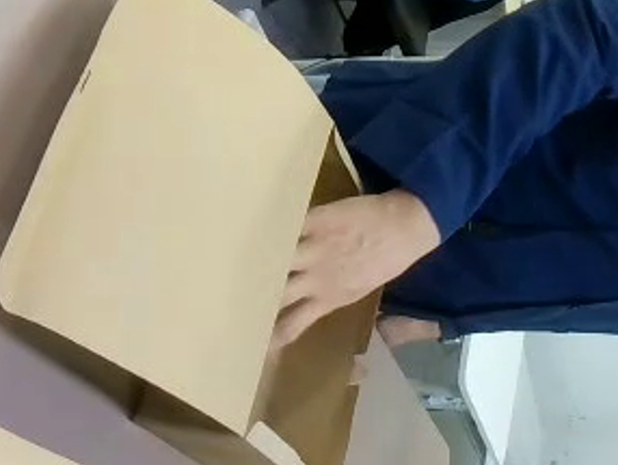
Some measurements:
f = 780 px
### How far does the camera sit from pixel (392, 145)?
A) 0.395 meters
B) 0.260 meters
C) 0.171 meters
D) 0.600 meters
D

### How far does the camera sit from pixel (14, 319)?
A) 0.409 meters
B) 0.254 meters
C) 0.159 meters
A

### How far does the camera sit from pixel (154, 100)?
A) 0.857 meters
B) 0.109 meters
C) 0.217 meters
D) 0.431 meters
D

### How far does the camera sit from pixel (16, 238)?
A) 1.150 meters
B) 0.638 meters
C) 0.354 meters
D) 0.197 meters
C

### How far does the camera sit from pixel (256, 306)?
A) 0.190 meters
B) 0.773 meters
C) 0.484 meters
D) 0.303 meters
C

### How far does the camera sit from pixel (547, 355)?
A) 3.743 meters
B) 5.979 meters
A

